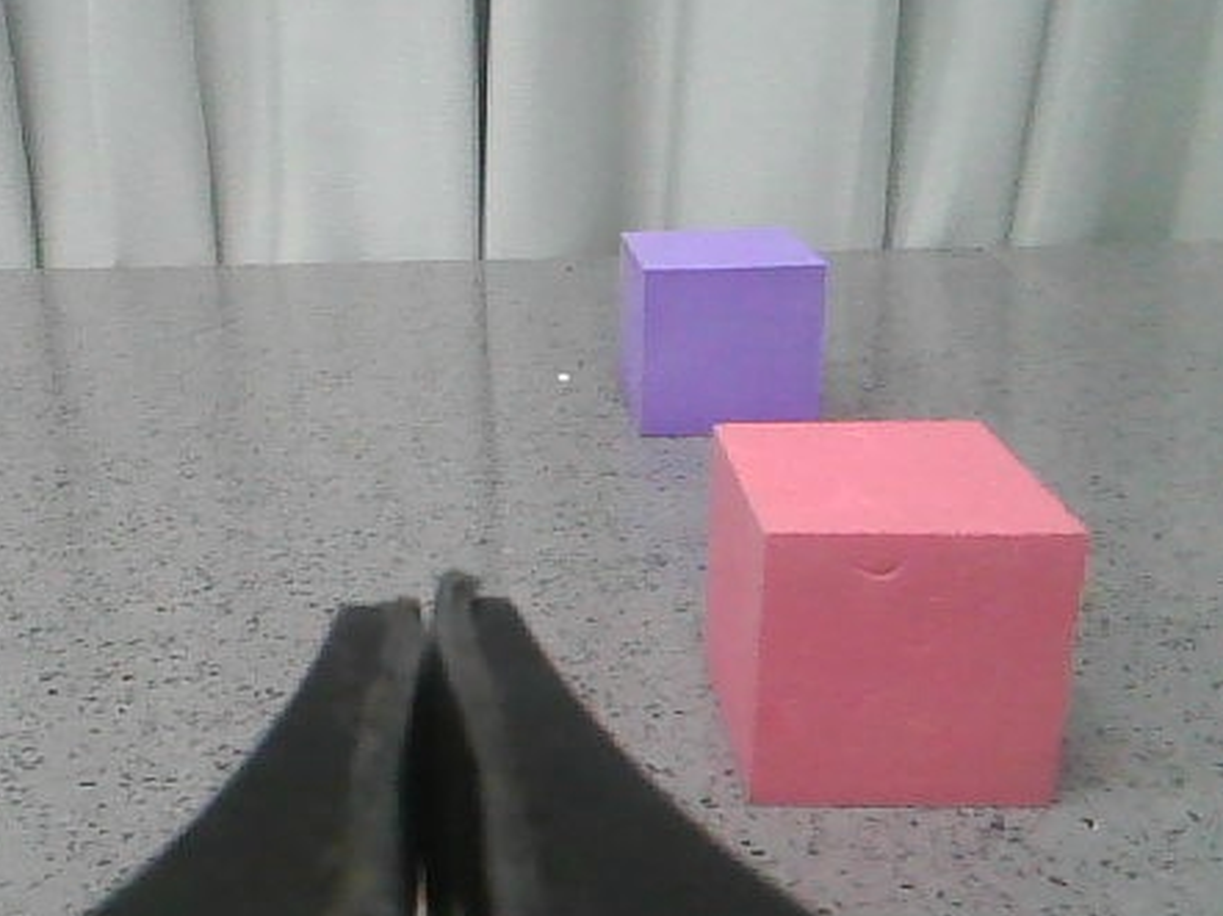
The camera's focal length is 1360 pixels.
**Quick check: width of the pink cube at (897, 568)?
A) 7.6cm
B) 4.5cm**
A

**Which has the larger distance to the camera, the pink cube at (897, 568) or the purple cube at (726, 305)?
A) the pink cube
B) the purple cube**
B

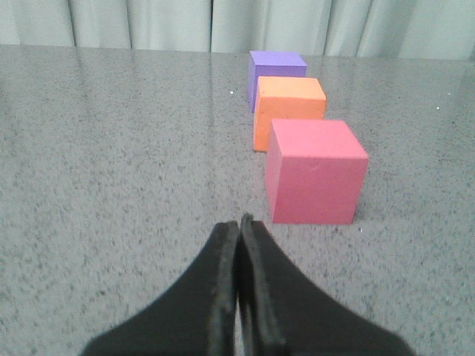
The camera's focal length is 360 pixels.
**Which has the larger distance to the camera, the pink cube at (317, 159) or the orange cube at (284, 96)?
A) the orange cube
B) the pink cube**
A

